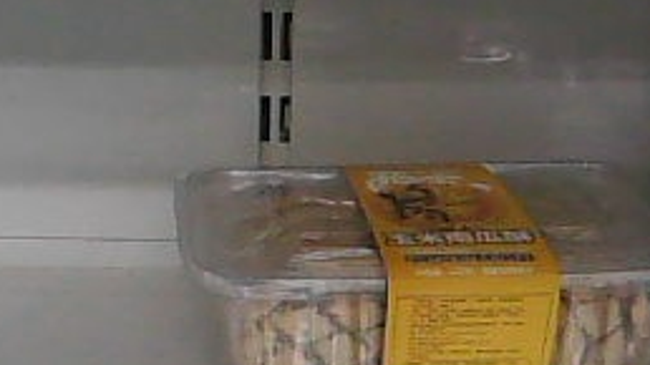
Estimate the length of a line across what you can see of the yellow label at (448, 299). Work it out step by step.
Physical size ~ 7.0 cm
Edge pixels: (388, 302), (557, 296)
Size in the image = sqrt((557 - 388)**2 + (302 - 296)**2) = 169 px
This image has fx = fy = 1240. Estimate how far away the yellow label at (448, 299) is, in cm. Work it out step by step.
Depth = focal length * physical size / size in the image = 1240 * 7.0 / 169 = 51.4 cm
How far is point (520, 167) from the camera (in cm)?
64.2
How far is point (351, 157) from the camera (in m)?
0.72
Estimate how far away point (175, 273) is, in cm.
74.2
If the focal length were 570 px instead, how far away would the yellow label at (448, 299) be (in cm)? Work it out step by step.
Depth = focal length * physical size / size in the image = 570 * 7.0 / 169 = 23.6 cm
